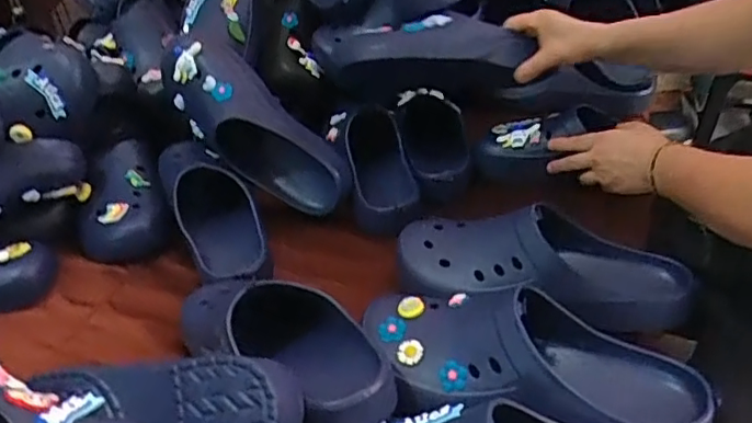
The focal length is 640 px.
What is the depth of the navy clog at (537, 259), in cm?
64.2
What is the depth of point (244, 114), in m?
0.776
